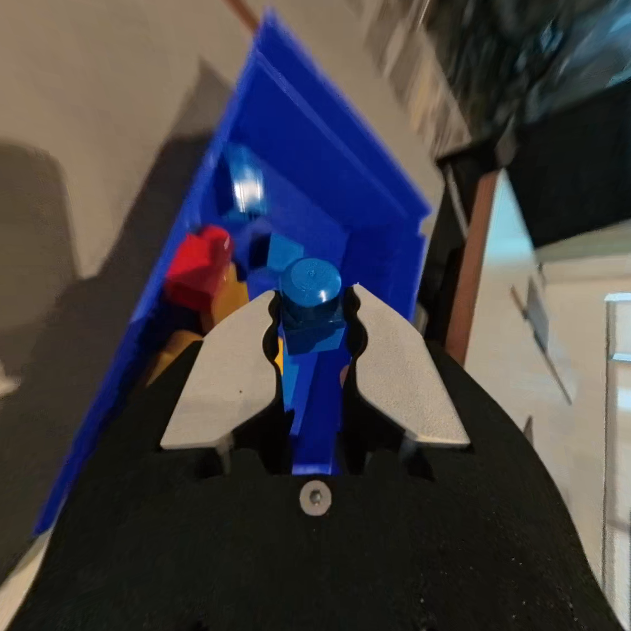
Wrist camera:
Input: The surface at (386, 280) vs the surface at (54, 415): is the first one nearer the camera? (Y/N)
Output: N.
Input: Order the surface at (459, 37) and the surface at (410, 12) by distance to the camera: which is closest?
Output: The surface at (410, 12).
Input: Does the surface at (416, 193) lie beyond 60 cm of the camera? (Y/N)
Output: N.
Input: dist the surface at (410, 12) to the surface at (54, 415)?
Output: 273.3 cm.
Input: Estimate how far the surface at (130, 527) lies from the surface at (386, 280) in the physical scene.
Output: 27.0 cm.
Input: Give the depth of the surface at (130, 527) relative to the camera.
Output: 4.6 cm.
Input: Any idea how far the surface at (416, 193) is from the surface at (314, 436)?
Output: 26.7 cm.
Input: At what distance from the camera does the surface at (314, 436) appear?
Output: 27.3 cm.
